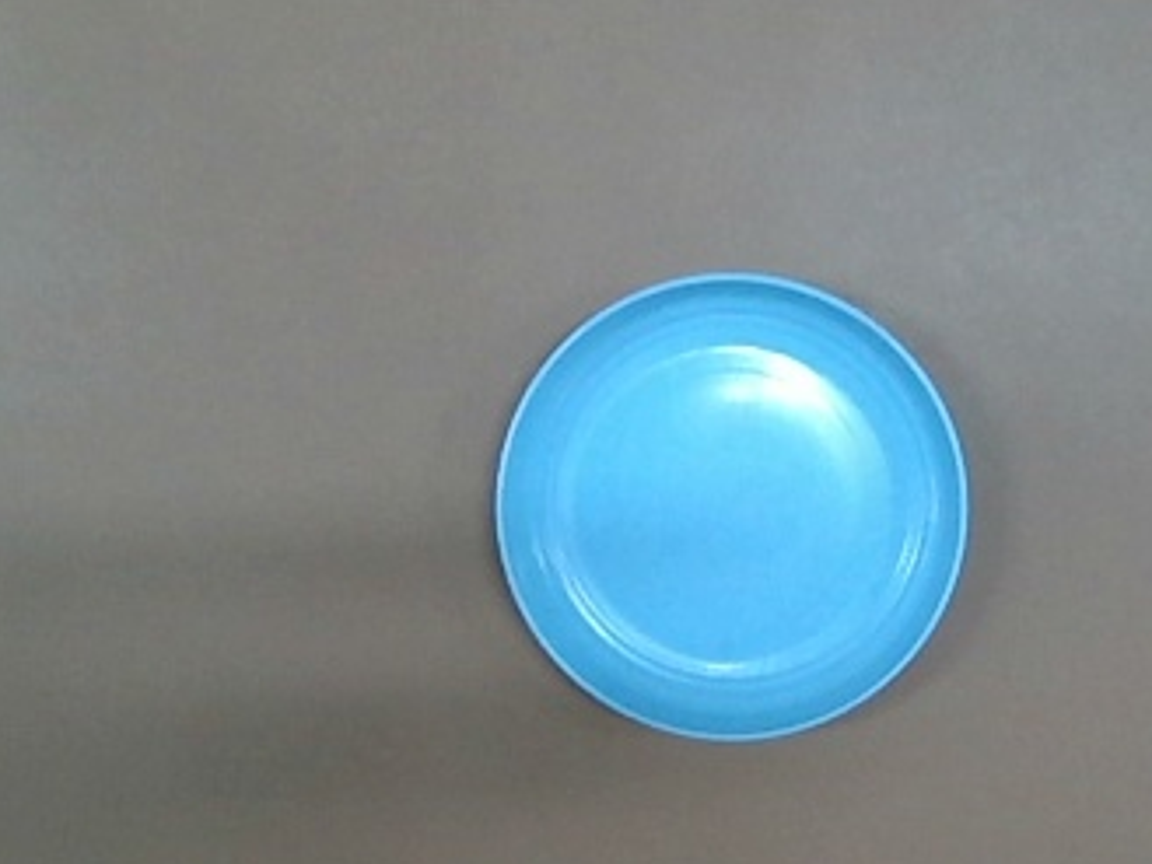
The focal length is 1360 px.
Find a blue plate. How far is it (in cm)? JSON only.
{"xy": [733, 505], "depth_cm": 58.5}
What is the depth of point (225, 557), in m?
0.595
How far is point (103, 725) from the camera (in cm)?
60.3
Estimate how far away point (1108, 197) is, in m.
0.580
